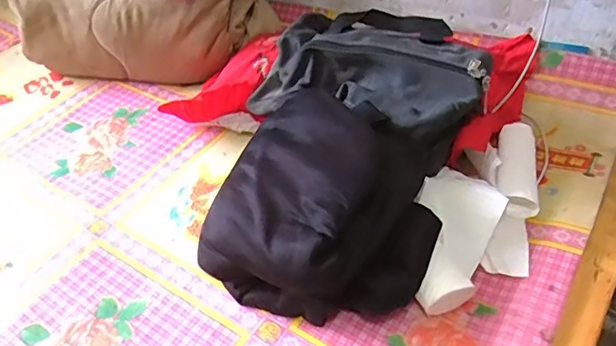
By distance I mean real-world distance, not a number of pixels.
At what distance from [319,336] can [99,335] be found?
0.295m

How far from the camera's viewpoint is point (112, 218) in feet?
2.756

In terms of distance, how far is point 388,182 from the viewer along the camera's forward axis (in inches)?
25.19

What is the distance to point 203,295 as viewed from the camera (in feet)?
2.368

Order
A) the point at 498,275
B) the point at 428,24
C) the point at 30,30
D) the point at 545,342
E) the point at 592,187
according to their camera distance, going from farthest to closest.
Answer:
1. the point at 30,30
2. the point at 428,24
3. the point at 592,187
4. the point at 498,275
5. the point at 545,342

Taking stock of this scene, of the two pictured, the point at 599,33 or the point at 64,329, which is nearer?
the point at 64,329

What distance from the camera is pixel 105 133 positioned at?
1.016m

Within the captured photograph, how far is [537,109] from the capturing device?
90.4 cm

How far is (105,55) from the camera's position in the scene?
1.071m

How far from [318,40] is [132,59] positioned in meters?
0.468

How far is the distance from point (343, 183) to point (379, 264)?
0.107m

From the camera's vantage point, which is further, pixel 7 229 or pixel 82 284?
pixel 7 229

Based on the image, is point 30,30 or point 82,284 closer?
point 82,284

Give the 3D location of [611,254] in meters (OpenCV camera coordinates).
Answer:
(0.427, 0.114, 0.720)

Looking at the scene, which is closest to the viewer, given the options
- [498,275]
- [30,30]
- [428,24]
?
[498,275]

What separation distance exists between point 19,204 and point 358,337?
62.8 centimetres

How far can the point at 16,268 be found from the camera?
780mm

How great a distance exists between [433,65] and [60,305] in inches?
25.18

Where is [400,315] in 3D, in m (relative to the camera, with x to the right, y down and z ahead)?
(0.123, 0.189, 0.676)

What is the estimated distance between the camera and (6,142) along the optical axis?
1.018m

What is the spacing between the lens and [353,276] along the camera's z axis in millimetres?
585

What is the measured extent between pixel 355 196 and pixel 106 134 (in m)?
0.623

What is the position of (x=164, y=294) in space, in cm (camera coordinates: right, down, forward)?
(-20.3, 17.3, 72.8)
